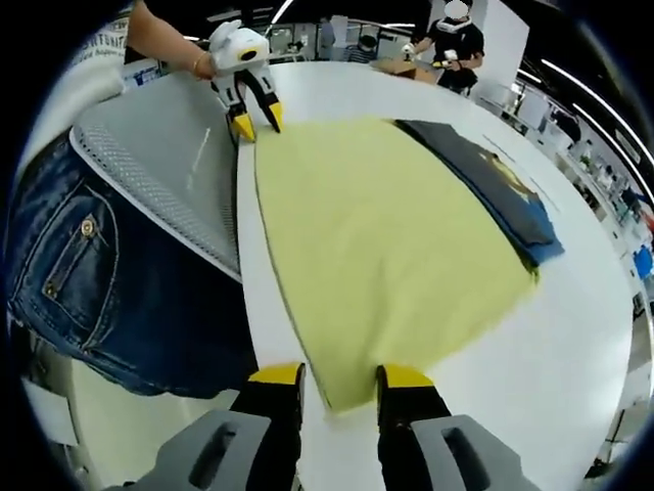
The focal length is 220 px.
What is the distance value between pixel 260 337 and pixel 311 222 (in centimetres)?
9.9

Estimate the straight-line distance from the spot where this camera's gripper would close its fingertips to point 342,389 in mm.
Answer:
25

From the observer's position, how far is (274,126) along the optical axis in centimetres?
26.6

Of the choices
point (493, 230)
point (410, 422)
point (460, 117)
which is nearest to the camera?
point (410, 422)

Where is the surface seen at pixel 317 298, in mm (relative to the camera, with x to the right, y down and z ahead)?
(-14, 22, 142)

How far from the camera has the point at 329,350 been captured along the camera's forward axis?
0.404 ft

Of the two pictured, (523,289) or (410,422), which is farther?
(523,289)

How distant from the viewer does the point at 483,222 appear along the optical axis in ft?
0.66

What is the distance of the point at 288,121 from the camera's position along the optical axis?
297 mm

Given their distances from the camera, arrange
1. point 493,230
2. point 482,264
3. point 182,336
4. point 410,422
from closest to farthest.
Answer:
point 410,422, point 182,336, point 482,264, point 493,230

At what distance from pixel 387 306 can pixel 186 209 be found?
0.529 feet

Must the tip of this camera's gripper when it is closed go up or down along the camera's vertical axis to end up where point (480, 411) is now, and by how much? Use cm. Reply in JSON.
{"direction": "down", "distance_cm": 4.9}

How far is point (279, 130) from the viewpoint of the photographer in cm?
26.7

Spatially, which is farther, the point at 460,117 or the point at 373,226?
the point at 460,117

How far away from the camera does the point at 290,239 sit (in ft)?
0.54

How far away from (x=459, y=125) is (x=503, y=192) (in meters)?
0.31

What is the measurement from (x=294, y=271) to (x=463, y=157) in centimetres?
31.9

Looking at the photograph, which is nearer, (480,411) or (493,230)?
(480,411)

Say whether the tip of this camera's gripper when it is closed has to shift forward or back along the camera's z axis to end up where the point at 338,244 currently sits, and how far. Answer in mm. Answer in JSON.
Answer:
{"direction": "forward", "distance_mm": 38}

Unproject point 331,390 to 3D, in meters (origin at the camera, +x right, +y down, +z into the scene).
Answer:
(-0.004, 0.073, 0.111)

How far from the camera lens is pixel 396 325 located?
13.5cm

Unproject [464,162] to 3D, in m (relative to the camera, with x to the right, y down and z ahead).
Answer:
(0.196, -0.158, 0.267)

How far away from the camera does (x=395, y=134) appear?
29.4 cm

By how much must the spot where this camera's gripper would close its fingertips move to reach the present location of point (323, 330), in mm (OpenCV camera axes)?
(-20, -14, 2)

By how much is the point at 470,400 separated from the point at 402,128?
39.1cm

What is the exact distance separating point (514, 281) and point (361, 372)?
17.4 centimetres

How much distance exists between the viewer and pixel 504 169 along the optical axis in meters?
0.29
